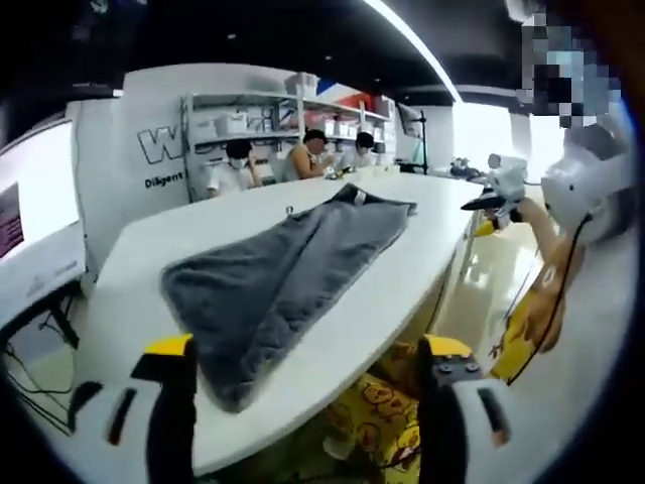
As seen in the photo, which lies farther from the camera: the seated people near [303, 162] or the grey towel near [277, 272]?
The seated people.
Camera-wise, pixel [218, 372] or the yellow printed fabric near [369, 412], which is closer?
Pixel [218, 372].
What's the camera's distance to pixel [347, 110]?
3.696 metres.
Depth reading at pixel [191, 255]?
0.409 metres.
What distance separates the seated people near [303, 162] from the yellow printed fabric near [369, 412]?
2.473 metres.
Given 10 metres, is pixel [371, 79] nearer the camera than that?
Yes.
